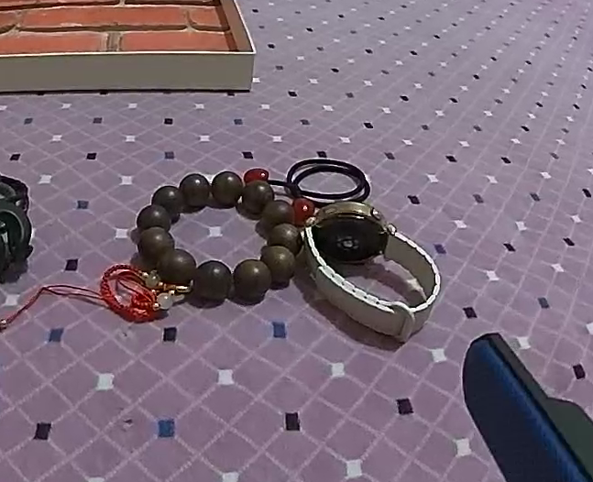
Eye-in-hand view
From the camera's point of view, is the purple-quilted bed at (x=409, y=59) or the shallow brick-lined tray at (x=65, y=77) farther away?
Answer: The purple-quilted bed.
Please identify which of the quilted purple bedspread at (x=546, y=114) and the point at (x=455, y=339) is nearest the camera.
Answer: The point at (x=455, y=339).
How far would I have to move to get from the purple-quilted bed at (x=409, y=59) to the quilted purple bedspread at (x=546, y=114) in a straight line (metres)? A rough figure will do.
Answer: 0.16 meters.
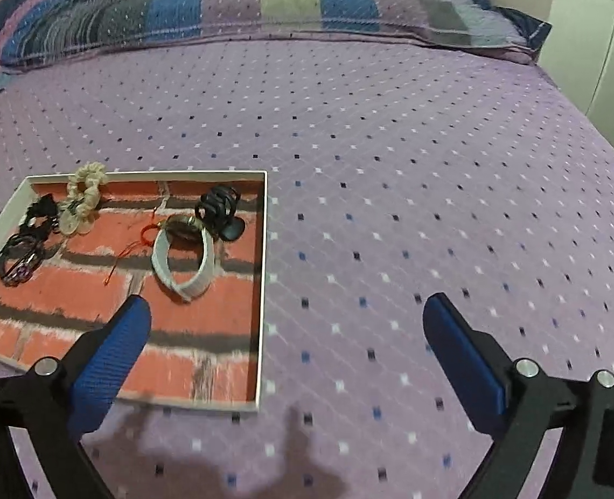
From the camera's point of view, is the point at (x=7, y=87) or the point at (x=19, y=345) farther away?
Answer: The point at (x=7, y=87).
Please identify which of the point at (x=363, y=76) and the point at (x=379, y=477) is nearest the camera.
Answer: The point at (x=379, y=477).
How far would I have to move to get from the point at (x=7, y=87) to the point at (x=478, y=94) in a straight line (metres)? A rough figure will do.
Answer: 1.29 meters.
